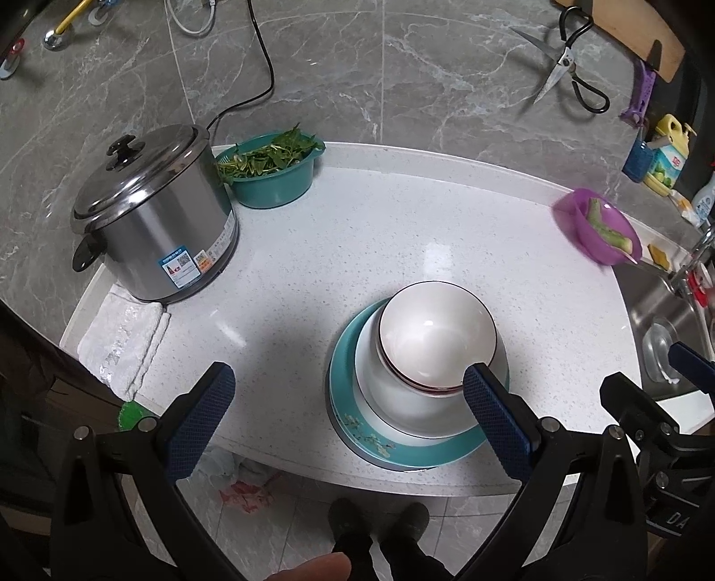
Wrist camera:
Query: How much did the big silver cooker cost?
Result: I can't tell its price from the photo.
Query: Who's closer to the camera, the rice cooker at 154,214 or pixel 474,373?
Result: Pixel 474,373
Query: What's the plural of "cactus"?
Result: Cacti or cactuses
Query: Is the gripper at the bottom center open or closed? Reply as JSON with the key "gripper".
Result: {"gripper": "open"}
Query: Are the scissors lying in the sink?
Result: No, they're on the wall.
